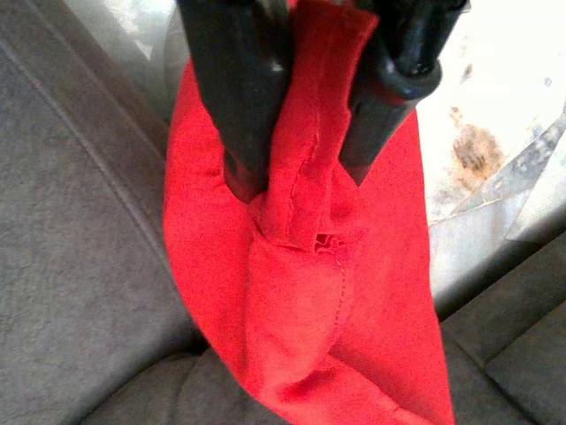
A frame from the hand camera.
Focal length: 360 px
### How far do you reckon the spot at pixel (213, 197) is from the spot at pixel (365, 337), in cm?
7.7 centimetres

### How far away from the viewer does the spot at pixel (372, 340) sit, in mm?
136 millimetres

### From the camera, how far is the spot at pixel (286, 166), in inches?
2.5 inches

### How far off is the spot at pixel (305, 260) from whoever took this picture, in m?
0.070 metres

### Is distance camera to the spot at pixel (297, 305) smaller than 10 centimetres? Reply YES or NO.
YES

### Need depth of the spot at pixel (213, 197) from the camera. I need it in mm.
114 millimetres

